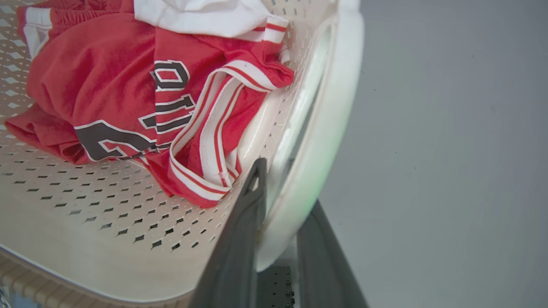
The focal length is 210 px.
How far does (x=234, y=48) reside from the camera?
0.719 feet

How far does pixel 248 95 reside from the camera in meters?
0.243

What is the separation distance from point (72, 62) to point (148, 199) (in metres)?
0.141

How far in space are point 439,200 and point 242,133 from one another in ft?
1.403

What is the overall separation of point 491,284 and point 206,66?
63.5 centimetres

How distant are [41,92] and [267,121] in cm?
21.6

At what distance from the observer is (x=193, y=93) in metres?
0.216

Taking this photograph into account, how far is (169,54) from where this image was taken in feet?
0.656

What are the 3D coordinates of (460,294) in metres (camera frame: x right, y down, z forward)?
(0.368, 0.282, 0.389)

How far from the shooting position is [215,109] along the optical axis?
0.719ft

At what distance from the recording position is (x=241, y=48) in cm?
21.8

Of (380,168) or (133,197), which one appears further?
(380,168)

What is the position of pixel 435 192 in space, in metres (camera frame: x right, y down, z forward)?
(0.331, 0.084, 0.419)

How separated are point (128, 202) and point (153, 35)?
16.5cm

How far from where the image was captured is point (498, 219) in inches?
16.20

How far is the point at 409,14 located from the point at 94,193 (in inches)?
22.78

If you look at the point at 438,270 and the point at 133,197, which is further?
the point at 438,270

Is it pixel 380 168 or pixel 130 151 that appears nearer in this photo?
pixel 130 151

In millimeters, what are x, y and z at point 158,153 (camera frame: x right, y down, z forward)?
(-120, 2, 221)

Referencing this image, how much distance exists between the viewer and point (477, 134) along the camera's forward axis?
41.3 centimetres

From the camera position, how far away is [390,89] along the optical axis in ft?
1.377
